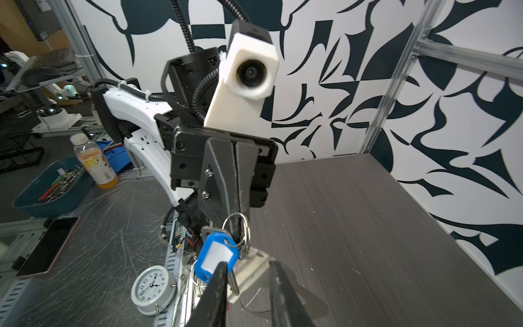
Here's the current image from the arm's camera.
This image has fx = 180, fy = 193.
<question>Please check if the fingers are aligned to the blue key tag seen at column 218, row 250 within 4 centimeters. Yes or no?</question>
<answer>yes</answer>
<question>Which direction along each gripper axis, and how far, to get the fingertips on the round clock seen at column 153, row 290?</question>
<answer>It's 8.4 inches to the left, 13.1 inches down and 7.5 inches forward.</answer>
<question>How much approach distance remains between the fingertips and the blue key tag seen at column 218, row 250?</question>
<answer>0.4 inches from the fingertips.</answer>
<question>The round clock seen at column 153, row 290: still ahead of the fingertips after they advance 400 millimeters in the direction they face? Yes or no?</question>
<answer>no</answer>
